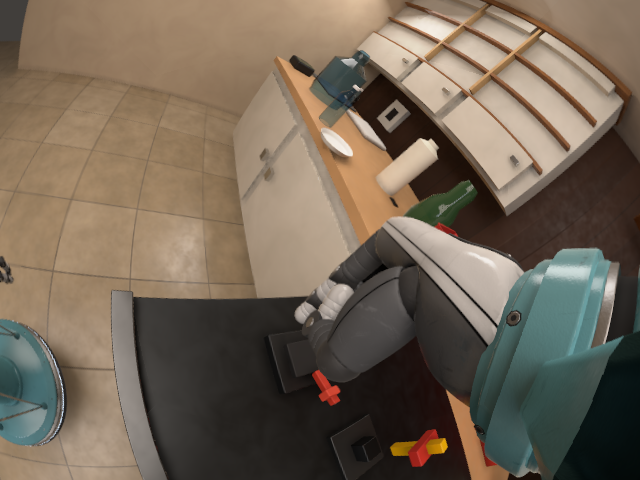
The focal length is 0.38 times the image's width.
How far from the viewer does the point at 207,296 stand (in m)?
1.21

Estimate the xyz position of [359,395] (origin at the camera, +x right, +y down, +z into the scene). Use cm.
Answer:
(7.3, 28.6, 38.0)

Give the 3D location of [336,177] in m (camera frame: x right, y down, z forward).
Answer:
(0.064, -0.244, 0.924)

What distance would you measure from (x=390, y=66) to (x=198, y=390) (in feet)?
7.74

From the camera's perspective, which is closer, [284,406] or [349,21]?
[284,406]

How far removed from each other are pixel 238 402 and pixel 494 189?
1.52 m

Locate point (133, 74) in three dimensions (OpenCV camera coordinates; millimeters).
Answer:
(-1800, -1598, 1452)

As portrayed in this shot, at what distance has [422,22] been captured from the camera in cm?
147.6

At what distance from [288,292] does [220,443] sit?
0.90 m

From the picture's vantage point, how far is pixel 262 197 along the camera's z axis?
138.4 centimetres

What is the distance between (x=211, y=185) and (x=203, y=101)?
1224 mm

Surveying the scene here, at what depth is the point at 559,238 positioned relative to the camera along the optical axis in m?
1.08

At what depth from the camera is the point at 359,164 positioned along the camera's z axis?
1120mm

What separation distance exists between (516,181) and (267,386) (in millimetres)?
1510

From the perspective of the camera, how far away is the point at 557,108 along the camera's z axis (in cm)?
78.7

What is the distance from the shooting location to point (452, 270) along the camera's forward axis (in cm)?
6.5

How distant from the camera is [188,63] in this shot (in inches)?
64.68

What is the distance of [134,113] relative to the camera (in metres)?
1.43

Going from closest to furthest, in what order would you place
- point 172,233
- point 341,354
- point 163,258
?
point 341,354, point 163,258, point 172,233

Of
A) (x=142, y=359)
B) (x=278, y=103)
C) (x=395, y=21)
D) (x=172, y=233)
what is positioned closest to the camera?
(x=142, y=359)

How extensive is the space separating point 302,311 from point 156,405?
228 millimetres

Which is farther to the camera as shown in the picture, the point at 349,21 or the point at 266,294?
the point at 349,21

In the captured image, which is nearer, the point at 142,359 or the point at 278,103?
the point at 142,359
